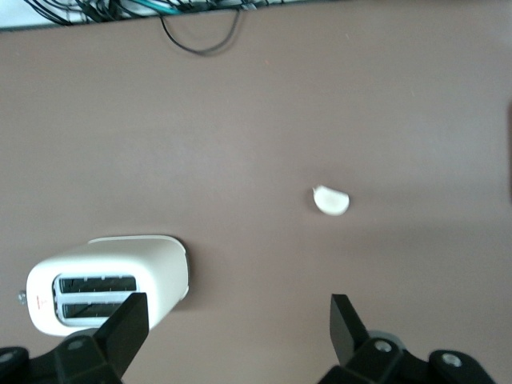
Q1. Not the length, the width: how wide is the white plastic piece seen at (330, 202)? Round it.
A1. 4 centimeters

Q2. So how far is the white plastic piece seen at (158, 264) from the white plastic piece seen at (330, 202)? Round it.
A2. 32 centimeters

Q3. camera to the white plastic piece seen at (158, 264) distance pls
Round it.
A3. 51 centimeters

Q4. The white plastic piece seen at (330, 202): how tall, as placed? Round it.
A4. 2 centimeters

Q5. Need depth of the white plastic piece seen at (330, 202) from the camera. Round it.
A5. 58 centimeters

